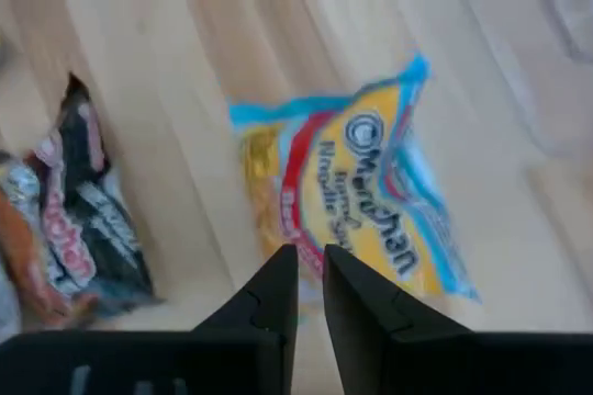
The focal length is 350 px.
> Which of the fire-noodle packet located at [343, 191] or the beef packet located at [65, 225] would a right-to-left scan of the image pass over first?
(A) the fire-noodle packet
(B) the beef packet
A
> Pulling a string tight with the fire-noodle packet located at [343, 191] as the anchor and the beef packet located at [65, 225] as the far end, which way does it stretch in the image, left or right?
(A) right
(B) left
B
